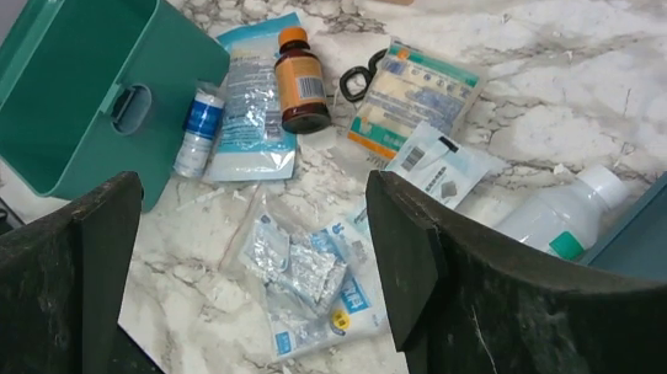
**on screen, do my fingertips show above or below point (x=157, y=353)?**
Above

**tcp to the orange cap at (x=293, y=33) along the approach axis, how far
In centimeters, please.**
27.6cm

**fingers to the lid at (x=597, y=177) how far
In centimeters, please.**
25.7cm

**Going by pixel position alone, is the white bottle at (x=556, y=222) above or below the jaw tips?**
Below

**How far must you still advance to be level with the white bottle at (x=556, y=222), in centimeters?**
5.5cm

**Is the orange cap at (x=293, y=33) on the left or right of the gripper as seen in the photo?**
Right

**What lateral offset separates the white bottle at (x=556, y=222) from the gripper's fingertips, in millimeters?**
Right by 180mm

